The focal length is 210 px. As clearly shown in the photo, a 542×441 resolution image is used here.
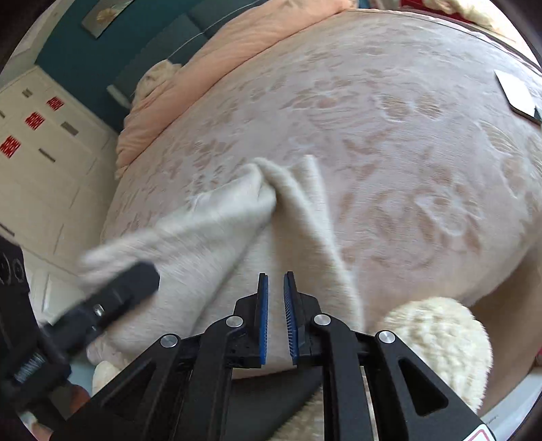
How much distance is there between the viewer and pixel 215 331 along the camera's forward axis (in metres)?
0.066

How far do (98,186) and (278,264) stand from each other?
193.1cm

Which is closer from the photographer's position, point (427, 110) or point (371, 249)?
point (371, 249)

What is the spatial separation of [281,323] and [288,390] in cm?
6.8

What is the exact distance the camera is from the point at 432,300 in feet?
0.404

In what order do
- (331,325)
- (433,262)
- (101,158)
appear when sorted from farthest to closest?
1. (101,158)
2. (433,262)
3. (331,325)

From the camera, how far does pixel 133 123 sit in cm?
91.0

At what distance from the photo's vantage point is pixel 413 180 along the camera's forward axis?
174mm

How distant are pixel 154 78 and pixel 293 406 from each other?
1.794 meters

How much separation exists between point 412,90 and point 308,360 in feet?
1.214

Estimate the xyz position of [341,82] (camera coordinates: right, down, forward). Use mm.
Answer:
(135, -268, 329)

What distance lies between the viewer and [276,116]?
1.215 feet

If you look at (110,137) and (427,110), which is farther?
(110,137)

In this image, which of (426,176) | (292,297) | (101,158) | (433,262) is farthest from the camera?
(101,158)

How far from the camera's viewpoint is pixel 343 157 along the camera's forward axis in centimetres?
23.5

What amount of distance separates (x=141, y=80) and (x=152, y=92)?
37.0 centimetres

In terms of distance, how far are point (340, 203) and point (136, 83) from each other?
2.049 metres

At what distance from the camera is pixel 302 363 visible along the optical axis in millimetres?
60

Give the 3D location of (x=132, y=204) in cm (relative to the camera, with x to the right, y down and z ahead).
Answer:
(-46.4, -5.6, 60.0)

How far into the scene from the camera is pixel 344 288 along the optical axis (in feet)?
0.528

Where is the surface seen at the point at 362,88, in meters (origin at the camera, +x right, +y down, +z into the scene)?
(0.158, -0.232, 0.290)

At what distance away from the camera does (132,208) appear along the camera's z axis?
58.3 cm

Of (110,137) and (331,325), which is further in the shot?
(110,137)
